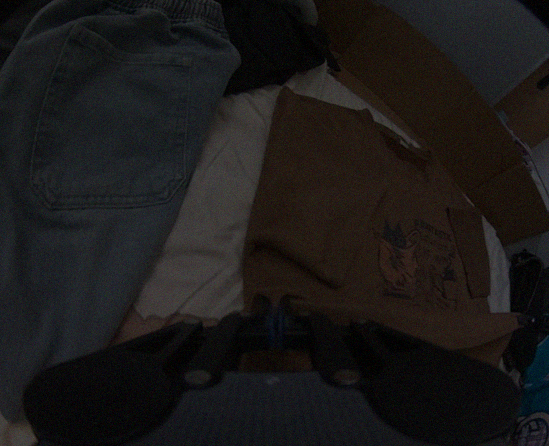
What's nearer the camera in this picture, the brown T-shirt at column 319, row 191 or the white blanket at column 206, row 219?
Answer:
the white blanket
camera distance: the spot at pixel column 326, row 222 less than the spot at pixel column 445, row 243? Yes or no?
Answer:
yes
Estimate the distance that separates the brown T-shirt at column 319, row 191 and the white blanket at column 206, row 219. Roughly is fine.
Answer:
0.14 meters
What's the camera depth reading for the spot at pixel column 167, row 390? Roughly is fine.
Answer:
0.05 meters
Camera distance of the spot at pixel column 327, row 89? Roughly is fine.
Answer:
0.41 meters
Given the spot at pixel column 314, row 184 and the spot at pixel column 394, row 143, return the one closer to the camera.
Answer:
the spot at pixel column 314, row 184
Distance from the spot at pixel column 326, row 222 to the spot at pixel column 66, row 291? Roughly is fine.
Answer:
0.26 meters
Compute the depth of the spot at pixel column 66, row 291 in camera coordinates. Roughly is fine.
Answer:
0.14 meters
